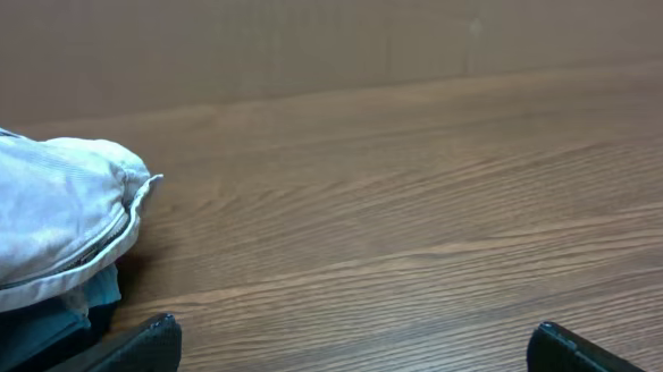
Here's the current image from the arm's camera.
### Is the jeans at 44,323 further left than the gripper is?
yes

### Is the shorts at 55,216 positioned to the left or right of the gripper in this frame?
left

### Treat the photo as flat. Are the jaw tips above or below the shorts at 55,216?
below

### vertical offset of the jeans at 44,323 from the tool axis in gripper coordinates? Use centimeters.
8.3 down

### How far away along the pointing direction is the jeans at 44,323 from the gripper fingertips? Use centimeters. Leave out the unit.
8.9

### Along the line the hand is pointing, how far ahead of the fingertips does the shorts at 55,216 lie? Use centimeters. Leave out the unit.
9.5

